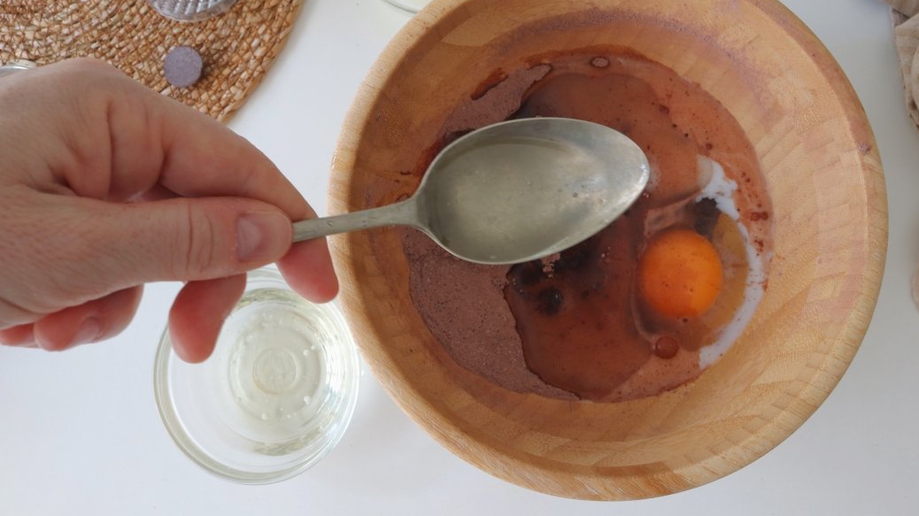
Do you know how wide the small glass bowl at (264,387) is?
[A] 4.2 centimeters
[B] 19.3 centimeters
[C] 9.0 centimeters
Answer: C
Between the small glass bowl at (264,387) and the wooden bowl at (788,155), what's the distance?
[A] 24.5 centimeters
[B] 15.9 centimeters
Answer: A
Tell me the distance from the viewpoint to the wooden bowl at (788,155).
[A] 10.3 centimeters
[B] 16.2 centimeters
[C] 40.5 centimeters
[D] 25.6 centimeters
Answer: C
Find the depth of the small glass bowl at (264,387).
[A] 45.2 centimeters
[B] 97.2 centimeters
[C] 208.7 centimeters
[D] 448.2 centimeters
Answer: A
